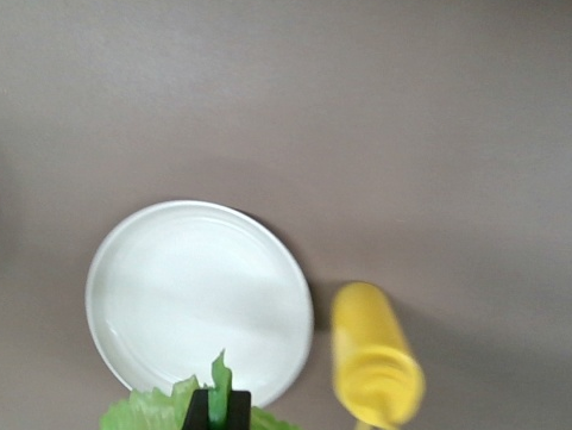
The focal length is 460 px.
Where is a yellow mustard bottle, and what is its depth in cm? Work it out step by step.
Pixel: (378, 382)
Edges: (333, 378), (407, 343)
Apparent size = √((407 − 333)² + (378 − 343)²) = 82 px
Physical size ≈ 5.2 cm
Distance = focal length × physical size ÷ apparent size = 460 × 5.2 ÷ 82 = 29.2 cm
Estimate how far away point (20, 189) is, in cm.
44.3
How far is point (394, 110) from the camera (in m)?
0.371
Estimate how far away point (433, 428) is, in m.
0.428
